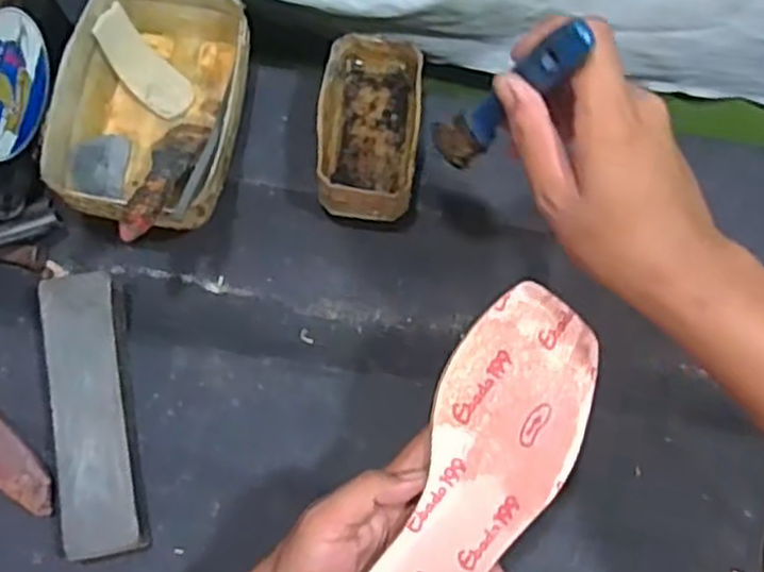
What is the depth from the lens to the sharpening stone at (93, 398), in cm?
57.0
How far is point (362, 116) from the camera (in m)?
0.580
